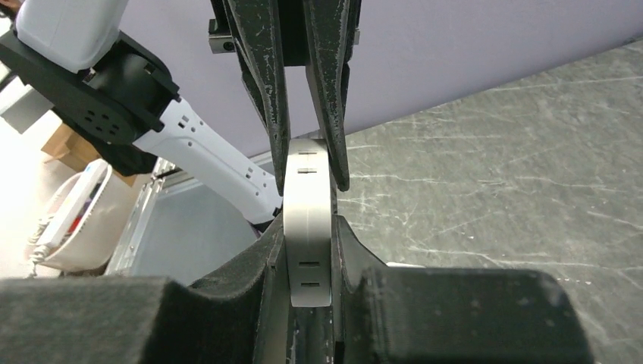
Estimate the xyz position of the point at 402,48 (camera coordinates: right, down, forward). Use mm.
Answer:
(140, -247, 613)

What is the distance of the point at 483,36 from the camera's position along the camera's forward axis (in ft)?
1.964

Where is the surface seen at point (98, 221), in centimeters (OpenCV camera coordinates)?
(-70.4, 12.7, 100.1)

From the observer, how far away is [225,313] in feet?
0.150

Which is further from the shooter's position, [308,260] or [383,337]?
[308,260]

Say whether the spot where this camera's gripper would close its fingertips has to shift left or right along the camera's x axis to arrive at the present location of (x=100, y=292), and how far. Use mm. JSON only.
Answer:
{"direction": "left", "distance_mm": 16}

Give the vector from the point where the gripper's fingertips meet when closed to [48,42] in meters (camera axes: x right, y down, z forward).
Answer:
(-0.230, -0.135, 0.126)

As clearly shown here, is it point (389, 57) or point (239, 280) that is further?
point (389, 57)

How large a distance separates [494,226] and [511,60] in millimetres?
355

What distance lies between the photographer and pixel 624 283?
1.260ft

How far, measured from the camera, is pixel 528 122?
57.3cm

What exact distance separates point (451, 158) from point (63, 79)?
0.552m

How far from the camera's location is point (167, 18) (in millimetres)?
576

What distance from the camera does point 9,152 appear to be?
79.19 inches

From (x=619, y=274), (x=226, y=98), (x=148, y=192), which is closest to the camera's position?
(x=619, y=274)

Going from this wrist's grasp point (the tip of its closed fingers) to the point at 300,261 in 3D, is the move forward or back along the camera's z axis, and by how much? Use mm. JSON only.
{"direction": "back", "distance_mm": 34}

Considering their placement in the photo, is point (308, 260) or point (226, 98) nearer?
point (308, 260)

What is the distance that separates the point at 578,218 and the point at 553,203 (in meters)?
0.036

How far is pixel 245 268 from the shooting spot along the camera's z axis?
0.084 metres

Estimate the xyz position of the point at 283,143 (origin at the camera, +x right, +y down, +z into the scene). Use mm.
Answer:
(-19, -16, 147)

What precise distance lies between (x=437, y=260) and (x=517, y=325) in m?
0.495

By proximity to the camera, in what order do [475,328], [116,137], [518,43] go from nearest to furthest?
[475,328], [116,137], [518,43]

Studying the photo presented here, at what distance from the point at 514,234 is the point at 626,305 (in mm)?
137

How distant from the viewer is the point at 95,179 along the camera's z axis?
1.048 meters

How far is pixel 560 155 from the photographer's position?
51.3cm

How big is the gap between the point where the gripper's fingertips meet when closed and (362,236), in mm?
432

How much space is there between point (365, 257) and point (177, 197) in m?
0.871
